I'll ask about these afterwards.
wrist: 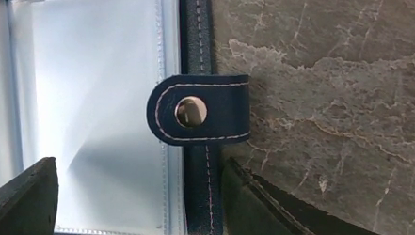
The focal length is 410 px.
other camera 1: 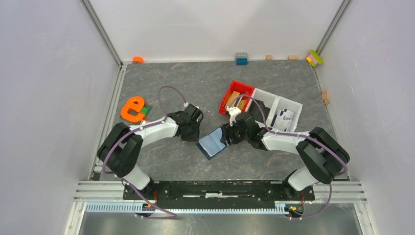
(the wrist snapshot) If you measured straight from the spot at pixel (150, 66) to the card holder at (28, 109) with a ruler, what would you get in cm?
My estimate is 5.3cm.

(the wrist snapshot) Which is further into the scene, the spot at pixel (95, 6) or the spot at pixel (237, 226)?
The spot at pixel (95, 6) is deeper.

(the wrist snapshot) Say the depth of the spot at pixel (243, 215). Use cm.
12.0cm or so.

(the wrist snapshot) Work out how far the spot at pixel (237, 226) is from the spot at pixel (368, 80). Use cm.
It comes to 6.7cm.

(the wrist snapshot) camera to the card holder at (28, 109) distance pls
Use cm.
Roughly 15.5cm.

